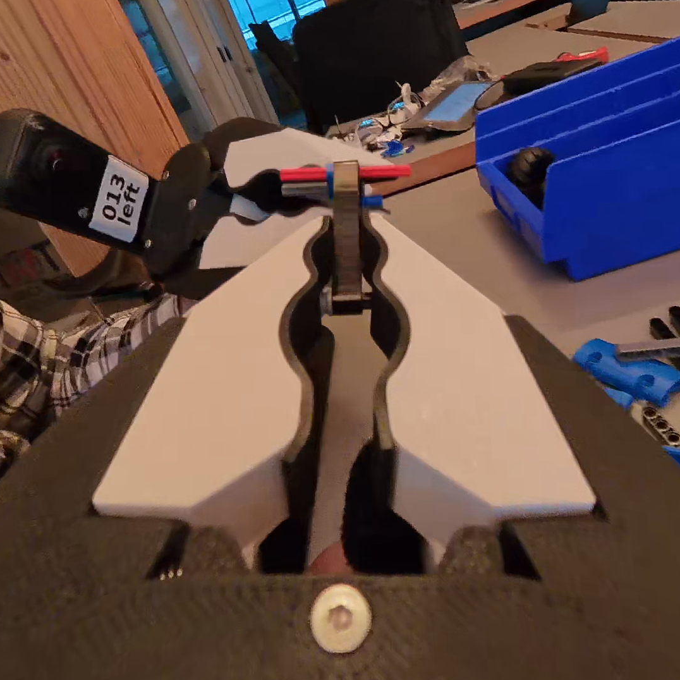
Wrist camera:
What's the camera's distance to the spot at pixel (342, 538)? Looks like 285 mm.
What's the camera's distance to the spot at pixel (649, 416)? Looks like 257 mm.
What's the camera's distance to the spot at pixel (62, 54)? Looks like 526 mm.
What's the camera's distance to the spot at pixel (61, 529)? Looks like 65 mm.
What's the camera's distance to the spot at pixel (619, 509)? Looks like 67 mm.
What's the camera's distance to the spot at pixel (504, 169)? Looks like 510 mm.
